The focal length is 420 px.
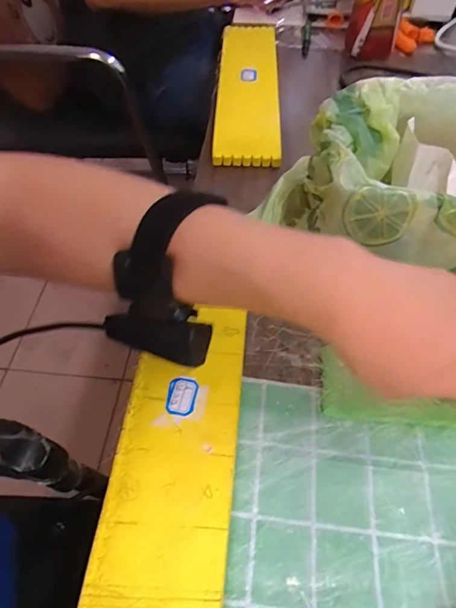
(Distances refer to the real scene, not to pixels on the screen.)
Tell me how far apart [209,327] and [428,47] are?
26.37 inches

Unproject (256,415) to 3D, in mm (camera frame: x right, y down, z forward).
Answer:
(21, 84, 313)

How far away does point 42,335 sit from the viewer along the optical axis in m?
1.146

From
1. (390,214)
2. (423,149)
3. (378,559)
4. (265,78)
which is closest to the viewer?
(378,559)

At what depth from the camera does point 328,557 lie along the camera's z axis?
0.260 metres

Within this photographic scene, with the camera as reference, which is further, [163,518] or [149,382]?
[149,382]

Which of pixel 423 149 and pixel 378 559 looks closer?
pixel 378 559

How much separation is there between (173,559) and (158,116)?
32.67 inches

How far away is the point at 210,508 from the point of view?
265mm

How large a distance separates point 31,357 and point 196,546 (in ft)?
3.452

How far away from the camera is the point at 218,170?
1.620 feet

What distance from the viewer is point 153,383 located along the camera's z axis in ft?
1.039

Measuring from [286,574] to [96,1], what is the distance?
896 mm

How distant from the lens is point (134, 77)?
812 mm

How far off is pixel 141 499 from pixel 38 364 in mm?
1021

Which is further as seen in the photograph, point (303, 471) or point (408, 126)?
point (408, 126)

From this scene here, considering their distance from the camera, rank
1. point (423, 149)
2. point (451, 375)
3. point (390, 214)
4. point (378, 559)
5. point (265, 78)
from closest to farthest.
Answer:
point (451, 375)
point (378, 559)
point (390, 214)
point (423, 149)
point (265, 78)

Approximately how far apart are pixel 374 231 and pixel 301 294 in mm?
118

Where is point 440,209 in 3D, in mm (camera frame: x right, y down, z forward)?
(147, -66, 289)

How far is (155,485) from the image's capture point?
273mm

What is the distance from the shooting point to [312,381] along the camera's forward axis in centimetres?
32.8

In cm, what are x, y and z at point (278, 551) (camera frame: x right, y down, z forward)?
(3.2, 15.5, 26.2)

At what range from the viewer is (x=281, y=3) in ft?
2.468
